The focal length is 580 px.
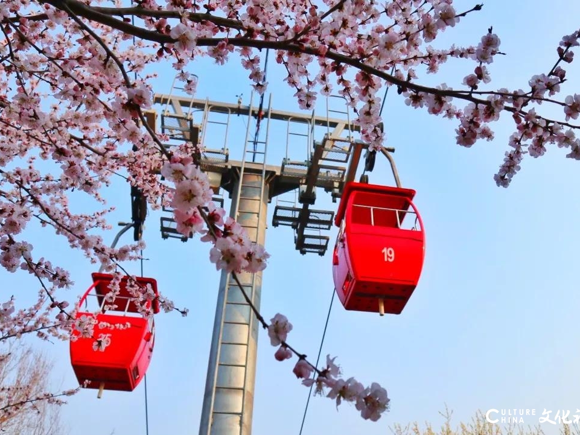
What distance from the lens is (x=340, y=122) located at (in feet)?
27.5

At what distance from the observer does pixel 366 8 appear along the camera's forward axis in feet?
10.7

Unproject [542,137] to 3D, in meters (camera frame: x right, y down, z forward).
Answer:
(1.31, -0.41, 2.99)

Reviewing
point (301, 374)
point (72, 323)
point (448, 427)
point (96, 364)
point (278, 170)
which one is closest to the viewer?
point (301, 374)

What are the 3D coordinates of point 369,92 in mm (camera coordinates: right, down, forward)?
(425, -674, 3095)

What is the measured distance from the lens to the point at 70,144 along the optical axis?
4264 mm

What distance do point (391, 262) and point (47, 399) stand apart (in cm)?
454

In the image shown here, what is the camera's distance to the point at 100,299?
754 cm

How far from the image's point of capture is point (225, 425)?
230 inches

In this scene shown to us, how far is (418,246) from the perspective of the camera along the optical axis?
5271 mm

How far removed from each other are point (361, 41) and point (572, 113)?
113 cm

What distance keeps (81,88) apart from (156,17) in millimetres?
738

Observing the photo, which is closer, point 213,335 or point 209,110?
point 213,335

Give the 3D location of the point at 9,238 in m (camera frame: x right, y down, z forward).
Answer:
(-1.70, 0.13, 3.51)

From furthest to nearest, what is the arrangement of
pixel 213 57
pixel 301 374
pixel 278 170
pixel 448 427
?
pixel 448 427 > pixel 278 170 > pixel 213 57 > pixel 301 374

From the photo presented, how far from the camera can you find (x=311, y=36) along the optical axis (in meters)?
2.87

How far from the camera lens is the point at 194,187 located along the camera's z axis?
1.85 metres

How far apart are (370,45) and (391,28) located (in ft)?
0.65

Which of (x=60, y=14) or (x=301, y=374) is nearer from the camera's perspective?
(x=301, y=374)

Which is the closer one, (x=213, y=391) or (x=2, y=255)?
(x=2, y=255)

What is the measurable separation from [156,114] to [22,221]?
11.6 ft

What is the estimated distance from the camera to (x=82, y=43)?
2976mm

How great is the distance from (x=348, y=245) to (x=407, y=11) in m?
2.39
